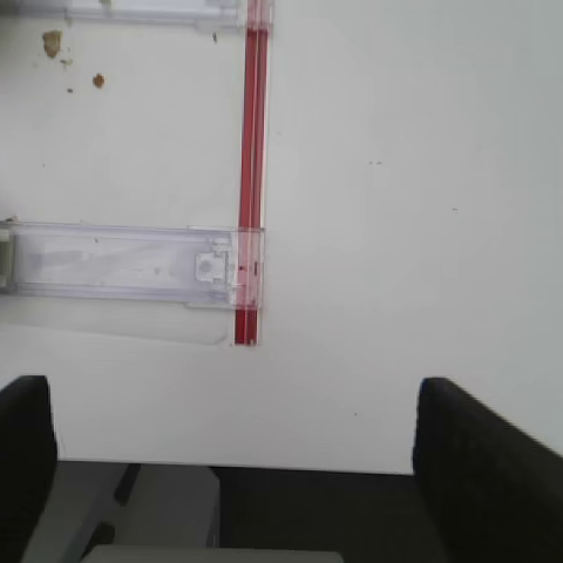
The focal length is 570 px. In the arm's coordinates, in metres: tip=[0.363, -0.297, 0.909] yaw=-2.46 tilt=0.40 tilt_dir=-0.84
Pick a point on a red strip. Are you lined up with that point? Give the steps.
Red strip: at (257, 41)
Going straight down, the gripper lands at: (239, 339)
Error right in the picture ≈ 0.008 m
Error up in the picture ≈ 0.139 m
Picture right, in the arm's axes = (cos(yaw), sin(yaw)) = (cos(-2.46), sin(-2.46)) = (-0.777, -0.630)
Picture up, in the arm's axes = (-sin(yaw), cos(yaw)) = (0.630, -0.777)
Move = error right × picture right + error up × picture up = 0.008 × (-0.777, -0.630) + 0.139 × (0.630, -0.777) = (0.081, -0.113) m
Target = tip + move = (0.363, -0.297) + (0.081, -0.113) = (0.444, -0.410) m
Distance to move = √(0.081² + (-0.113)²) = 0.139 m
Lined up (within 0.02 m)? 0.139 ≥ 0.02, so no
